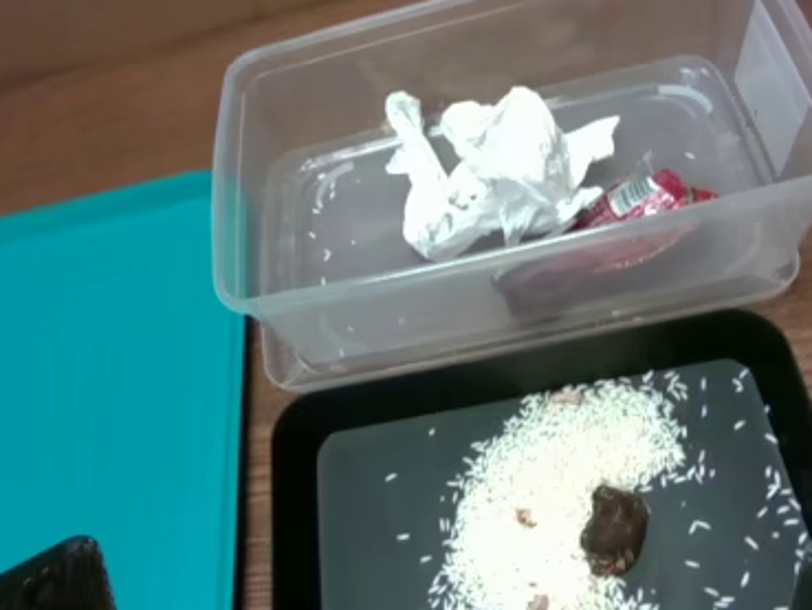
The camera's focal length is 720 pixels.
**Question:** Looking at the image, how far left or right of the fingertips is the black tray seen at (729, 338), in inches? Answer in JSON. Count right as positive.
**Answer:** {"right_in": 5.8}

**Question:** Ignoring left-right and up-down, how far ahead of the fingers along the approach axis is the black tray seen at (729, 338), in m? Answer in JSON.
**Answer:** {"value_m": 0.268}

